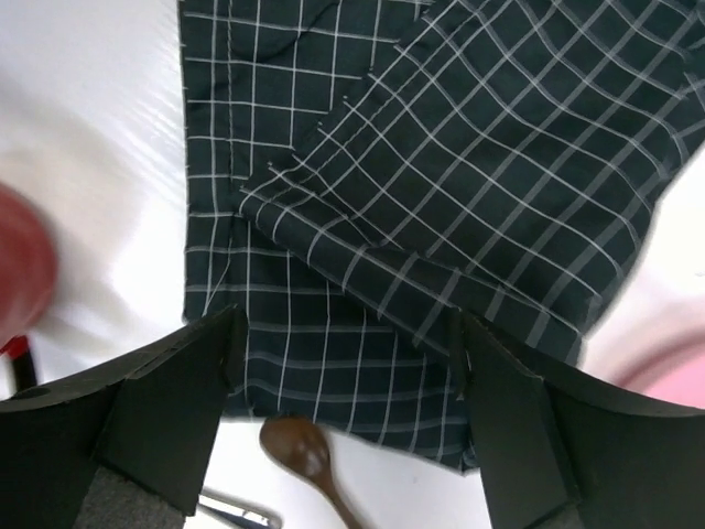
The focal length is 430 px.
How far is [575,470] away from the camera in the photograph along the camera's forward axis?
6.4 cm

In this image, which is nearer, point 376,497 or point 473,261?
point 473,261

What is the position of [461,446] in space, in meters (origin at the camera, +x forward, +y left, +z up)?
(0.224, -0.051, -0.097)

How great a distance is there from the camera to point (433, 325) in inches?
6.19

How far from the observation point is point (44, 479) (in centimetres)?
6.1

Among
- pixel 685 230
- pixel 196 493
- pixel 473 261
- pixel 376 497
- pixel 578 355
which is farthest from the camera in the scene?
pixel 376 497

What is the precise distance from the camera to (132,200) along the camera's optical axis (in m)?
0.195

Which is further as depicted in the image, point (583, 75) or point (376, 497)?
point (376, 497)

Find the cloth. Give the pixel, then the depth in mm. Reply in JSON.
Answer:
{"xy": [419, 165], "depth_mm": 196}

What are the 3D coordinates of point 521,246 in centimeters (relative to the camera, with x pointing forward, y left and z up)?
(18.1, -6.7, 0.6)

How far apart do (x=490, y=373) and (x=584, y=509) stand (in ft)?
0.136

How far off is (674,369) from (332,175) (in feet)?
0.753

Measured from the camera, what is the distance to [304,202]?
176 millimetres

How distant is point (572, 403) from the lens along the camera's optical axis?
69 millimetres

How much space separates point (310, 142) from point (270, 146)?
17 mm

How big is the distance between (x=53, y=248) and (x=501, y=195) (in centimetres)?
20.5

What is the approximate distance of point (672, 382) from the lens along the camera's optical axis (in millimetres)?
258

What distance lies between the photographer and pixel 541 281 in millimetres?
170
